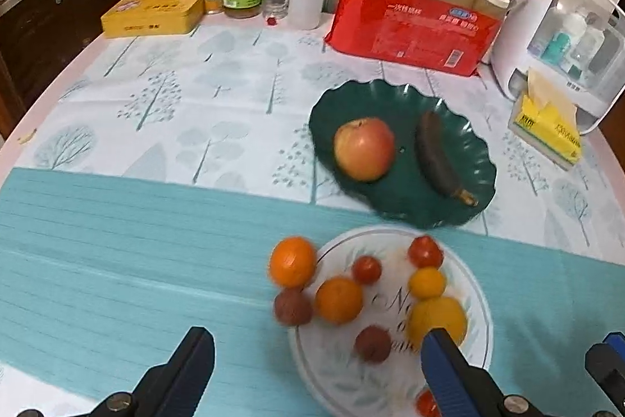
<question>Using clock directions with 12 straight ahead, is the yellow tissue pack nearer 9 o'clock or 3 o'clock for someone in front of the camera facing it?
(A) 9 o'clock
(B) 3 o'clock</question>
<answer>A</answer>
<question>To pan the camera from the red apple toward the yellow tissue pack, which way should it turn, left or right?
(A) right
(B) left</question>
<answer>A</answer>
